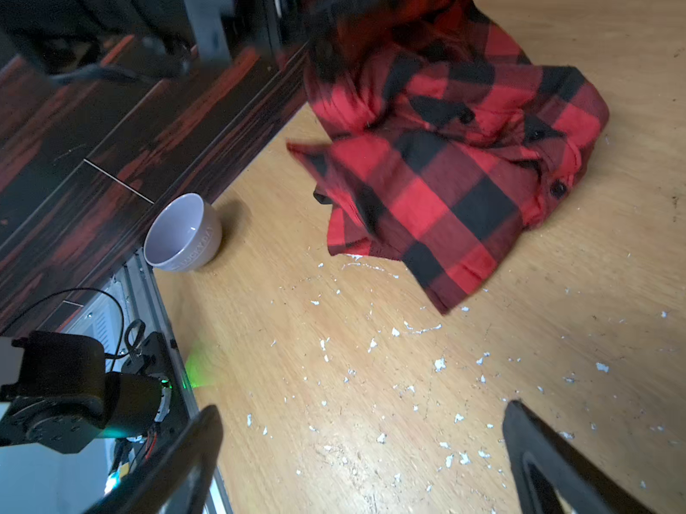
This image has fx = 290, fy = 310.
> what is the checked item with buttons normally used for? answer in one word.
wearing
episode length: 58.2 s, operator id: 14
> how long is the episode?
58.2 s
> Pixel 45,482 — depth?
412 mm.
> Give me the direct distance from pixel 582,142 to pixel 289,345.
329 mm.
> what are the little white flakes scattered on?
they're on the light wooden tabletop.
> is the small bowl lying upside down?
no, its open side isn't facing down.
> Roughly how far is pixel 45,482 from the cloth at pixel 442,178 in the actual scene?
623 mm.
> What depth does the camera see the cloth at pixel 442,178 at?
251 mm.
